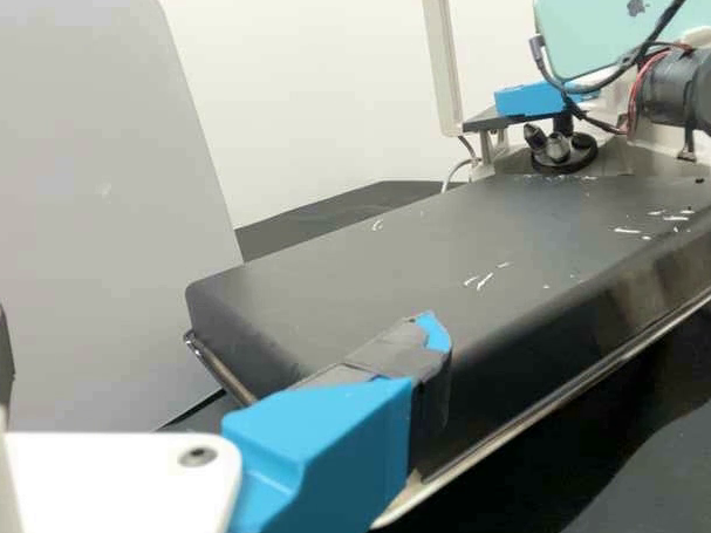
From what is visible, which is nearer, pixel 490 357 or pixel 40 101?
pixel 490 357

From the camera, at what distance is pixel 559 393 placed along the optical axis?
0.856 feet

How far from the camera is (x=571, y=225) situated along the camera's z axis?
1.199 ft

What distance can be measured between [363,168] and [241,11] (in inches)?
16.96

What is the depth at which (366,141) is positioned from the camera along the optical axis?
1.28m

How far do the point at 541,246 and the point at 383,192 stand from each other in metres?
0.86

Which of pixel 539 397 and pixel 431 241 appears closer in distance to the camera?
pixel 539 397

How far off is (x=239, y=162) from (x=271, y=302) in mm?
828

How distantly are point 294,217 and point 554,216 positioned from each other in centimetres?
80.4

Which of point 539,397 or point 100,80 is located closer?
point 539,397

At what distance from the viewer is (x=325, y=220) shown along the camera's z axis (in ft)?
3.45

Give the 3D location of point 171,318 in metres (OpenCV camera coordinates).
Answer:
(-0.155, 0.044, 0.442)

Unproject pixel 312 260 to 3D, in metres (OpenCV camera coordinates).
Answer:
(-0.034, -0.005, 0.409)

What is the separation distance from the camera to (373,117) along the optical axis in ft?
4.12

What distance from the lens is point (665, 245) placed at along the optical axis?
31.2cm

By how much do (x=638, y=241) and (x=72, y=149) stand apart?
38.2cm

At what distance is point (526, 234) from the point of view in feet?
1.20

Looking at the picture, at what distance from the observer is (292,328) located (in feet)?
0.97

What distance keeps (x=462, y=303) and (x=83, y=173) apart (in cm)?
28.9

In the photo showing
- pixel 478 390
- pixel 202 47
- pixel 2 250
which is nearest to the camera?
pixel 478 390

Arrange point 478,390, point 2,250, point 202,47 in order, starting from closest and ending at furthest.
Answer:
point 478,390
point 2,250
point 202,47

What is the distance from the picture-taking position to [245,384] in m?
0.32

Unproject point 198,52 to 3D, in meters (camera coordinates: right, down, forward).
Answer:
(-0.303, -0.414, 1.024)
